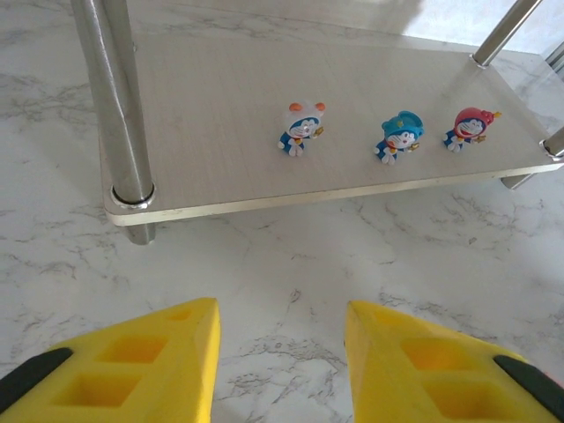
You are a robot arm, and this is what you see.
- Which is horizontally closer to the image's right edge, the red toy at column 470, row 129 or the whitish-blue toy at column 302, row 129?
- The red toy.
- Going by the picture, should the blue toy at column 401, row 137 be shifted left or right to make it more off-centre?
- Right.
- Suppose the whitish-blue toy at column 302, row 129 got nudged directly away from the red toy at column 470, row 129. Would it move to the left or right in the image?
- Left.
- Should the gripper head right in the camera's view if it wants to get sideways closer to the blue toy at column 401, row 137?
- Yes.
